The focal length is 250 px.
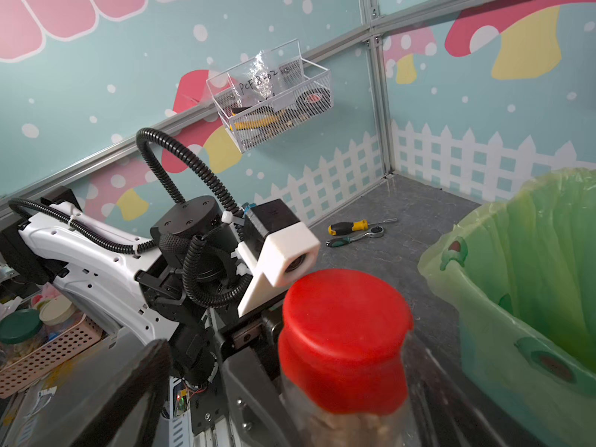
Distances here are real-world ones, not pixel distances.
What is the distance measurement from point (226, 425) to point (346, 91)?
32.51 inches

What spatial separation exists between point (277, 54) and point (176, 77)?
24.6 centimetres

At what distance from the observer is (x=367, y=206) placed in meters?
0.80

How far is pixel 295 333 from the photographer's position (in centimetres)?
11.8

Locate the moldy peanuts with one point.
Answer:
[330,425]

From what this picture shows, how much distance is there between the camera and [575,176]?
0.29 metres

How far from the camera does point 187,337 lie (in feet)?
1.42

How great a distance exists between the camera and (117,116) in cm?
53.2

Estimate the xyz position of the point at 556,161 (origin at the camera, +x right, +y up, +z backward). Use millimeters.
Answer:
(508, 114, -529)

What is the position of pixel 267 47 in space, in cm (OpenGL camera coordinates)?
(-7.9, 41.8, -62.0)

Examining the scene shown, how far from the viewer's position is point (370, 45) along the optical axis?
724 mm

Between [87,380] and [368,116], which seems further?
[368,116]

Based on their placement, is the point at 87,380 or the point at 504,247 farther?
the point at 87,380

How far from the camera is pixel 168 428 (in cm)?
46.8

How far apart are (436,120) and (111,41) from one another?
799 millimetres

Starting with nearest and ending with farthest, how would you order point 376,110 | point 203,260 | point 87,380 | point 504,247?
point 203,260 < point 504,247 < point 87,380 < point 376,110

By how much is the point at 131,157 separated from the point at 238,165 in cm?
26.8

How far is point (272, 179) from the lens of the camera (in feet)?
2.53
